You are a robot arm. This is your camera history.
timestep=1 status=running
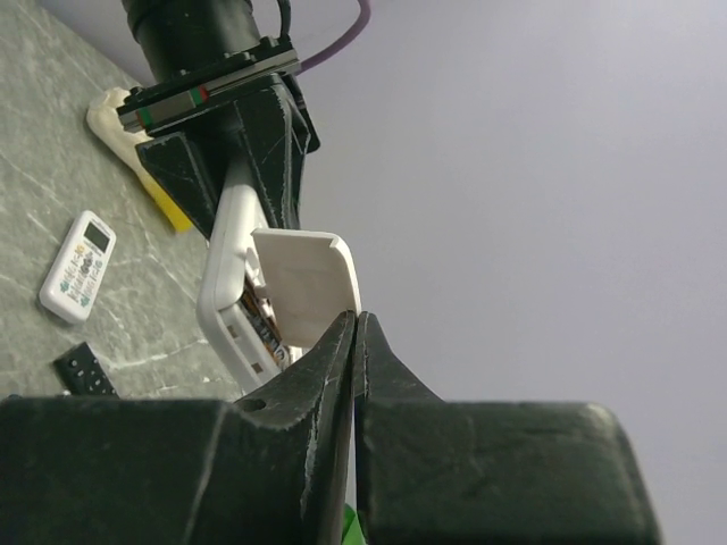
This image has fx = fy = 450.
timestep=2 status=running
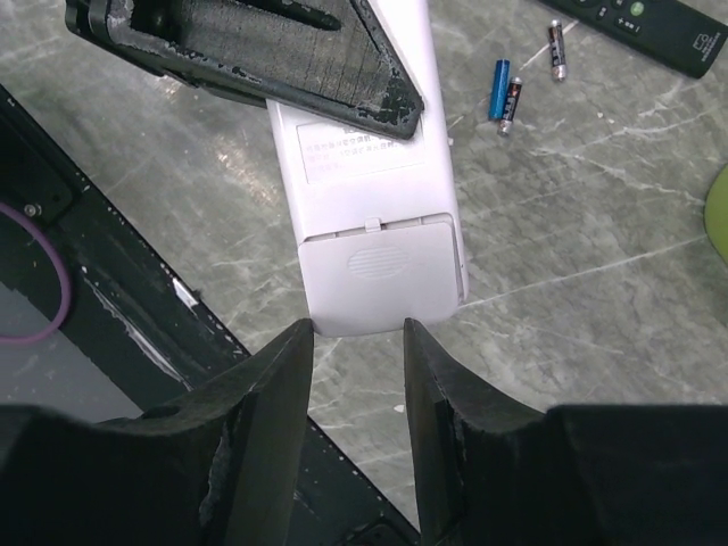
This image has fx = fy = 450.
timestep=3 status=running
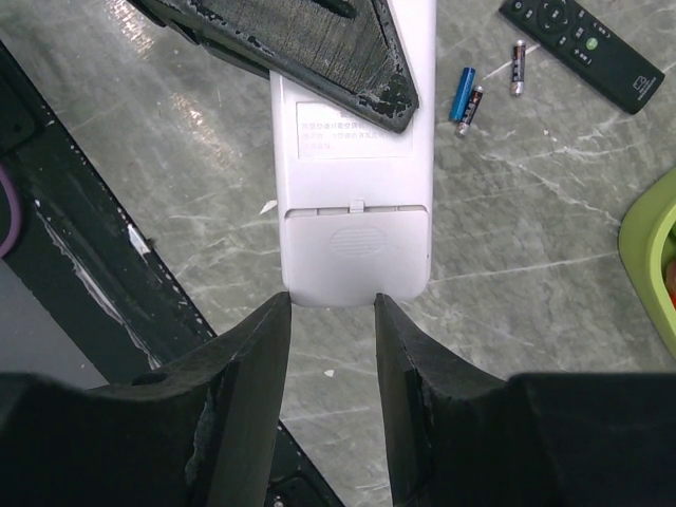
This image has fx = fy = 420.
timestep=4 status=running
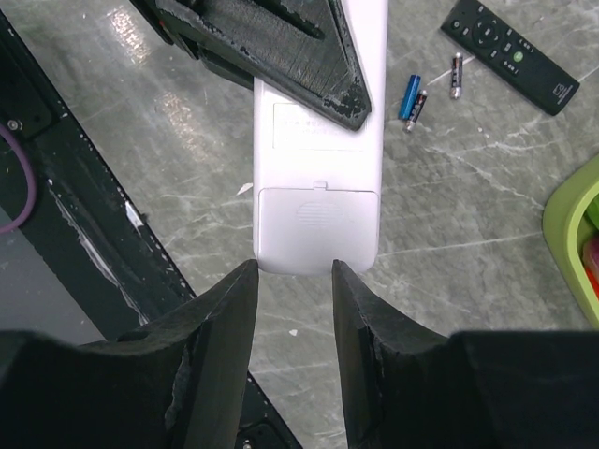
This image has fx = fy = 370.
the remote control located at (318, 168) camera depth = 15.0 centimetres.
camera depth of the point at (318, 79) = 13.9 centimetres.
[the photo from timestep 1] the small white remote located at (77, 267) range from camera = 45.0 centimetres.
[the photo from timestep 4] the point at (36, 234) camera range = 39.5 centimetres.
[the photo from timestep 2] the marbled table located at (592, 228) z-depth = 37.6 centimetres.
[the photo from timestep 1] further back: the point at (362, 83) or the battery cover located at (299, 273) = The point at (362, 83).
